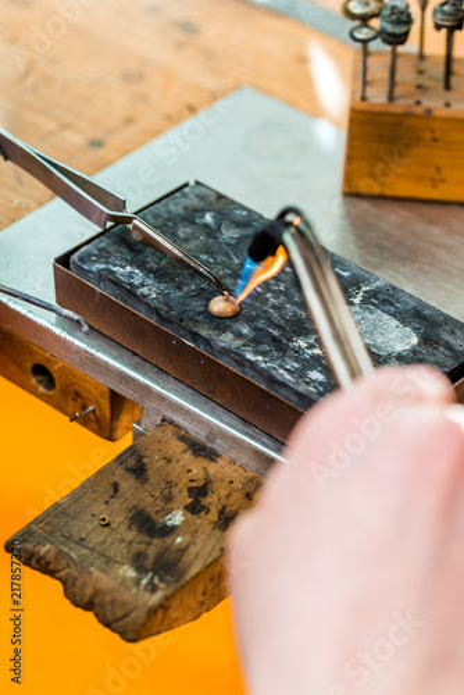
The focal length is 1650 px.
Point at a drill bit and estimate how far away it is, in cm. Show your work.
Position in the image: (363, 41)
Opposite edges: (363, 100), (364, 24)
Span in the image = sqrt((364 - 363)^2 + (100 - 24)^2) = 76 px
True span ≈ 3.4 cm
Distance from the camera = focal length * true span / span in the image = 1650 * 3.4 / 76 = 73.8 cm
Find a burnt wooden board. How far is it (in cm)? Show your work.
Position in the image: (145, 535)
Opposite edges: (64, 591), (239, 466)
Span in the image = sqrt((239 - 64)^2 + (591 - 466)^2) = 215 px
True span ≈ 7.2 cm
Distance from the camera = focal length * true span / span in the image = 1650 * 7.2 / 215 = 55.3 cm
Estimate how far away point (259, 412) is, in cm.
59.5
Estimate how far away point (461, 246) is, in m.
0.740
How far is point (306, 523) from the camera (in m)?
0.436
